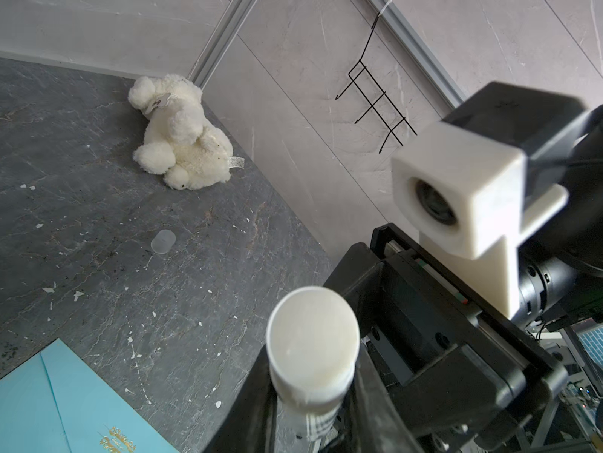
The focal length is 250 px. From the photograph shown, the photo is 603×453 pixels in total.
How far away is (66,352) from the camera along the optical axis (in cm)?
26.7

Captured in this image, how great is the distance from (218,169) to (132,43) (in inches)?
12.99

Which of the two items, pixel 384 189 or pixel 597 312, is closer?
pixel 597 312

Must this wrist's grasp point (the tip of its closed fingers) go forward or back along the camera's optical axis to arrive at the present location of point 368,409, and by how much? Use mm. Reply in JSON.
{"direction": "back", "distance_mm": 32}

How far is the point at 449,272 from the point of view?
0.125 meters

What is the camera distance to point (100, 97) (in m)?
0.469

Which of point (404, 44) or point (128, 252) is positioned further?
point (404, 44)

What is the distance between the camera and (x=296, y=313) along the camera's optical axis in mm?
66

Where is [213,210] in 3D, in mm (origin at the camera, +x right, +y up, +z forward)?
(-174, 31, 514)

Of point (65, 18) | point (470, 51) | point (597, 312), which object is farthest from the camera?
point (470, 51)

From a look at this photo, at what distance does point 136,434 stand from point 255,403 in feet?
0.956

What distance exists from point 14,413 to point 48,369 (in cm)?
3.2

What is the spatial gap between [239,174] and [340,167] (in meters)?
0.278

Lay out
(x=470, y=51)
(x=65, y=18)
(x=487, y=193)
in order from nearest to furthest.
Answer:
(x=487, y=193) → (x=65, y=18) → (x=470, y=51)

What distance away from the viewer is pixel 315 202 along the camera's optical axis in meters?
0.767

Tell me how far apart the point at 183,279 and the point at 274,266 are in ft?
0.643

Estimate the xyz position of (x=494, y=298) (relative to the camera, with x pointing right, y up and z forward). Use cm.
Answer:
(8.8, -3.0, 11.1)

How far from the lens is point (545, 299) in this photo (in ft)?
0.469

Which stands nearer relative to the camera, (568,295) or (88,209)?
(568,295)

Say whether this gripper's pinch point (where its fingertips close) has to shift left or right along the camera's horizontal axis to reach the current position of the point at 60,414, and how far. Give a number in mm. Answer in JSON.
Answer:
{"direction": "left", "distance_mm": 218}

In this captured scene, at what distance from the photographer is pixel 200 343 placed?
0.361 m

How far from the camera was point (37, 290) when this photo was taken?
0.278 m

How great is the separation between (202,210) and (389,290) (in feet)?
1.420

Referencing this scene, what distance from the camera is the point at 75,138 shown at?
0.394 meters

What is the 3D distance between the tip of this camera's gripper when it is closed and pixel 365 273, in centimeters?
5.1

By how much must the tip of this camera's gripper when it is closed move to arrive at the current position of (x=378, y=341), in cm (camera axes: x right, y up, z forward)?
(4.5, -2.0, 6.2)

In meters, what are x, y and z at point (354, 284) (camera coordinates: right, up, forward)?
(0.028, -0.027, 0.129)
